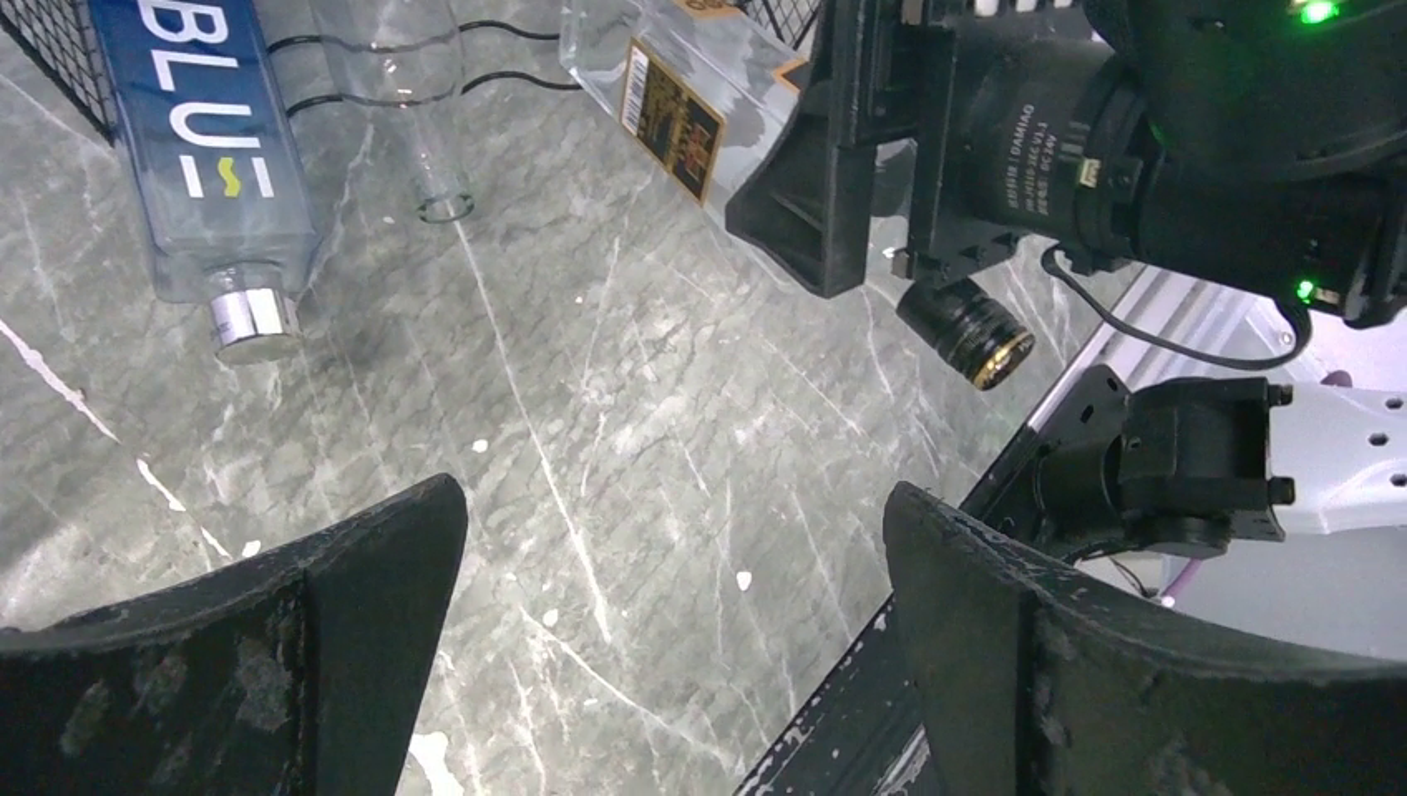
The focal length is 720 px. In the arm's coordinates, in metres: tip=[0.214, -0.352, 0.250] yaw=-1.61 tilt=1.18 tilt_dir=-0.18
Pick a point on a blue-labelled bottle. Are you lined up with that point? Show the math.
Blue-labelled bottle: pixel (206, 150)
Spot straight below the gripper: (534, 551)
Error right in the picture ≈ -0.152 m
Error up in the picture ≈ 0.148 m
Picture right, in the arm's axes = (cos(yaw), sin(yaw)) = (cos(-1.61), sin(-1.61)) = (-0.039, -0.999)
Picture up, in the arm's axes = (-sin(yaw), cos(yaw)) = (0.999, -0.039)
Move = error right · picture right + error up · picture up = -0.152 · (-0.039, -0.999) + 0.148 · (0.999, -0.039) = (0.154, 0.146) m
New position = tip + move = (0.214, -0.352) + (0.154, 0.146) = (0.368, -0.206) m
Distance to move = √(0.154² + 0.146²) = 0.212 m
Lined up (within 0.02 m)? 0.212 ≥ 0.02, so no
